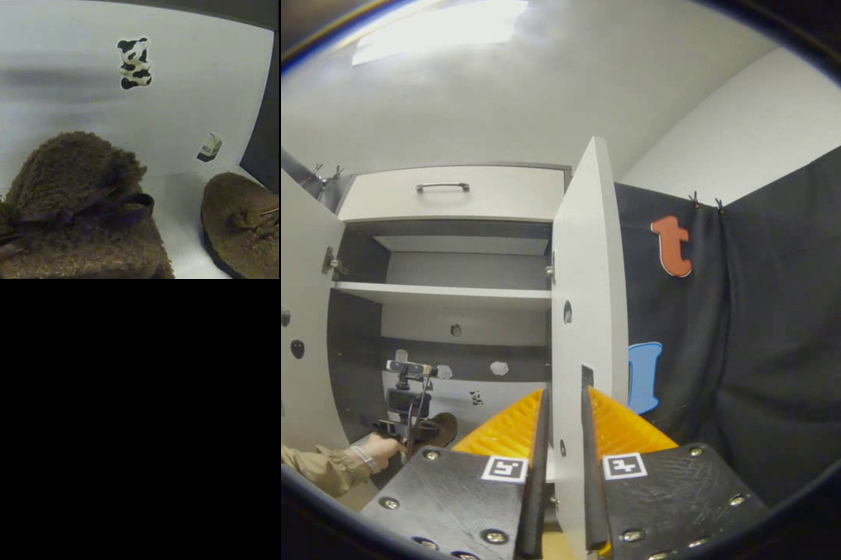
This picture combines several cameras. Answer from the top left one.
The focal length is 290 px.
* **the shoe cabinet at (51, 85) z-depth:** 8.2 inches
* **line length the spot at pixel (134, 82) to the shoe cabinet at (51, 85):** 2.8 inches
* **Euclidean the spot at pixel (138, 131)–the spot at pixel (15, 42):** 5.7 inches
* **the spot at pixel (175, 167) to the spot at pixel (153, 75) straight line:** 5.0 inches
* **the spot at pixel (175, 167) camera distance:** 12.7 inches
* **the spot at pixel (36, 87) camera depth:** 8.1 inches
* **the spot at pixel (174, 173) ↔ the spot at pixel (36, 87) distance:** 7.7 inches
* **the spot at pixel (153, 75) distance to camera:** 9.6 inches
